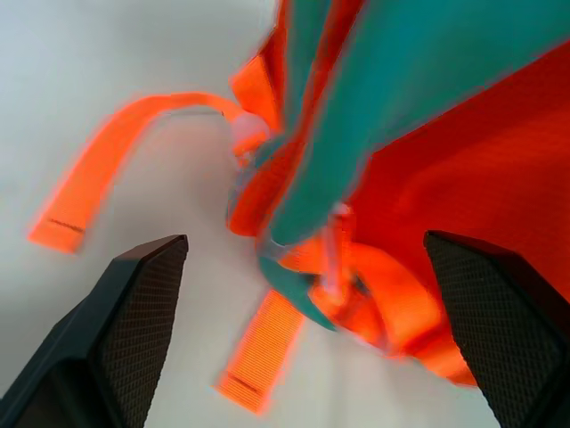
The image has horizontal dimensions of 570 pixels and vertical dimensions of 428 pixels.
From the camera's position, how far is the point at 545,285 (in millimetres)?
67

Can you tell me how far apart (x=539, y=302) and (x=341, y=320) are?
9.9 cm

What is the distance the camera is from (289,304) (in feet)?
0.625

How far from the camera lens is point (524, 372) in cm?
6.3

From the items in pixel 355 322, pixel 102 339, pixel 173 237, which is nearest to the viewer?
pixel 102 339

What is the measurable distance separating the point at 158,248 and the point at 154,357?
0.024 metres

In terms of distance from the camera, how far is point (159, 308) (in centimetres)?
8.0

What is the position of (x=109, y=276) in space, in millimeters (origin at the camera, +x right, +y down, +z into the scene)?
(-34, 12, 68)

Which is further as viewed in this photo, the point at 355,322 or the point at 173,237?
the point at 355,322

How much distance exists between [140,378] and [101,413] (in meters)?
0.011

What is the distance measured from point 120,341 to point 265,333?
0.435 ft

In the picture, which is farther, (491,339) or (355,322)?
(355,322)

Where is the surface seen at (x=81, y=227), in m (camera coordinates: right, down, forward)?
(-0.105, 0.007, 0.184)

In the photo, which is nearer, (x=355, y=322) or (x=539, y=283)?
(x=539, y=283)

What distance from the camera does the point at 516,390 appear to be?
0.065 metres

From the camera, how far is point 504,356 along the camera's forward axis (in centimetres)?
6.9

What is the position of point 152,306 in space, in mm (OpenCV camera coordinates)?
(-27, 20, 75)

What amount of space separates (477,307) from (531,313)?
0.64 inches

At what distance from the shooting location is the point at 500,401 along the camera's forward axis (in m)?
0.070

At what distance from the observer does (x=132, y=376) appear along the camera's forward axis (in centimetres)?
6.6

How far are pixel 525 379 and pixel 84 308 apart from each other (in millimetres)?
81

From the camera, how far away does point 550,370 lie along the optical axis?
58mm

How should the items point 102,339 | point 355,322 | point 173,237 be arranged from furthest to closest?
point 355,322, point 173,237, point 102,339
